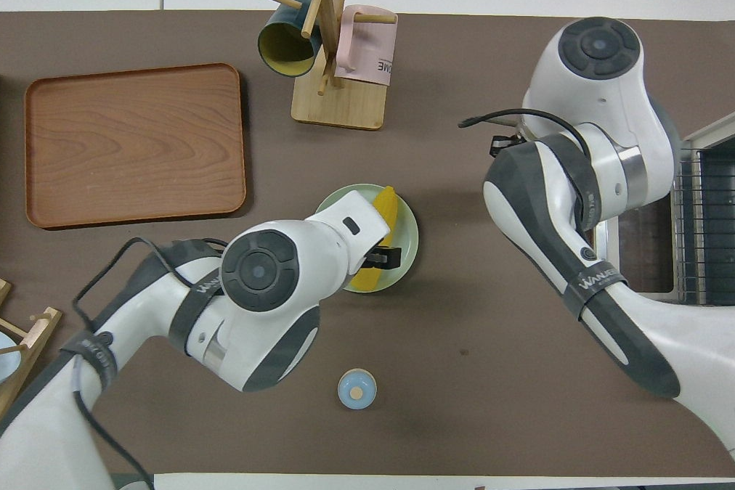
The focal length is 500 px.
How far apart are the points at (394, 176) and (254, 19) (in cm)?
37.3
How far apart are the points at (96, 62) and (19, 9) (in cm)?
17.3
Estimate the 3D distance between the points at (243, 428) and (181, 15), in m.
0.724
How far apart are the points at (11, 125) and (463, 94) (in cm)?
79.4
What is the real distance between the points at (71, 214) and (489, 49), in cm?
77.9
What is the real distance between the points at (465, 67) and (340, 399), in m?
0.612
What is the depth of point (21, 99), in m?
0.870
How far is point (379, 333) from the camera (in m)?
0.840
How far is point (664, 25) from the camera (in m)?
0.884
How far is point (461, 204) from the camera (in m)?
0.856
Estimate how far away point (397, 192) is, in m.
0.850
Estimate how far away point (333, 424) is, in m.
0.823
